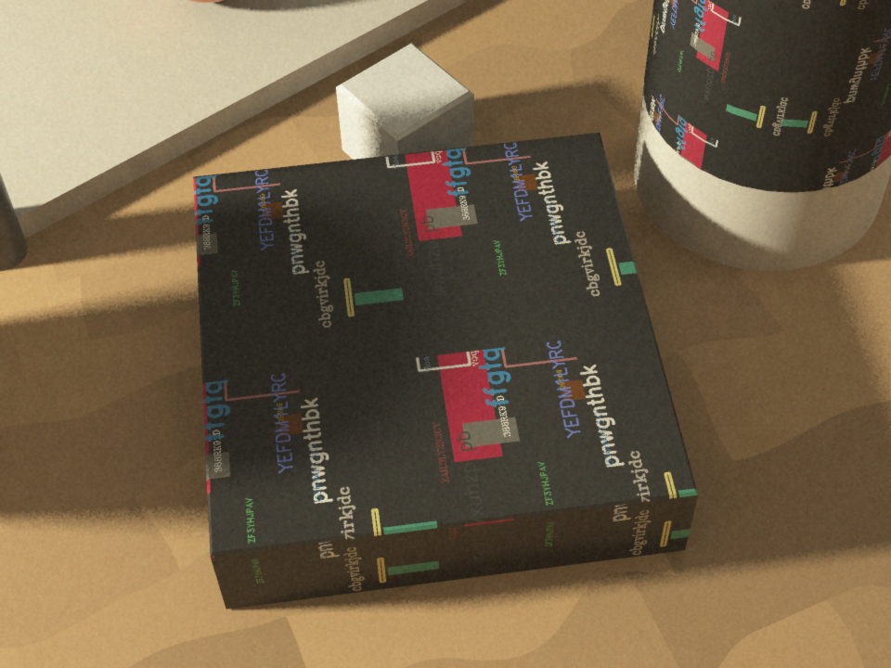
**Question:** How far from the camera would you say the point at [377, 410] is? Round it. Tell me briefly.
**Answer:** Approximately 44 centimeters.

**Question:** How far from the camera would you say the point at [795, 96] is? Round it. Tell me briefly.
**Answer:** Approximately 44 centimeters.

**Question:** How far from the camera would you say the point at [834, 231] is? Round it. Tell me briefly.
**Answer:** Approximately 50 centimeters.

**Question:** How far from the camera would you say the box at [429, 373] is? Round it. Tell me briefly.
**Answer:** Approximately 44 centimeters.

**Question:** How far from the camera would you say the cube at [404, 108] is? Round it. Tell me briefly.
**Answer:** Approximately 51 centimeters.

